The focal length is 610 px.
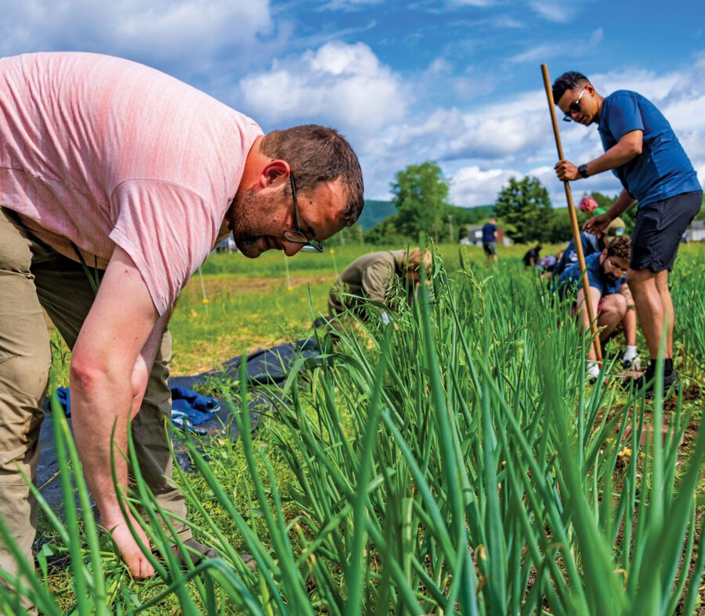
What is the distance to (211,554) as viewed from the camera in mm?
1554

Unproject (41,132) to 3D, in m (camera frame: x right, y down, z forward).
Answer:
(-0.63, -0.36, 1.25)

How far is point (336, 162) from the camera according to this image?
4.38ft

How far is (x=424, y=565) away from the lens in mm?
1027

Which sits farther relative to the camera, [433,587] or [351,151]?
[351,151]

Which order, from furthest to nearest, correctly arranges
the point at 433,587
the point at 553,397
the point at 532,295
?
1. the point at 532,295
2. the point at 433,587
3. the point at 553,397

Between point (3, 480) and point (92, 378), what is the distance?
355 millimetres

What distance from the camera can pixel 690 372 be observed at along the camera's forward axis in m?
3.02

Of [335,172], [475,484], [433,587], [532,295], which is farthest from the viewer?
[532,295]

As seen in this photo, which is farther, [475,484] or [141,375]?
[141,375]

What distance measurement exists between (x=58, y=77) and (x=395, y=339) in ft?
2.97

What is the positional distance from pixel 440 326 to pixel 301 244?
38 centimetres

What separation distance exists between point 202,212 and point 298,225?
28 centimetres

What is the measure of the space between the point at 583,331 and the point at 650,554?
1749 mm

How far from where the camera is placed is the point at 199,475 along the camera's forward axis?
6.72 ft

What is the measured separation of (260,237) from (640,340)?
125 inches

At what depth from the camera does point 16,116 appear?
1.26m

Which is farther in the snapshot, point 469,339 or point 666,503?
point 469,339

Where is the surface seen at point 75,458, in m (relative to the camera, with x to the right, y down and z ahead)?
(-0.24, 0.13, 0.52)

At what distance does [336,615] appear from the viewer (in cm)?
77

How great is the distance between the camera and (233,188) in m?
1.26

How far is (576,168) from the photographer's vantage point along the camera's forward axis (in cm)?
343

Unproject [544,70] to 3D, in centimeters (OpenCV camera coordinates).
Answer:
(110, -136, 351)
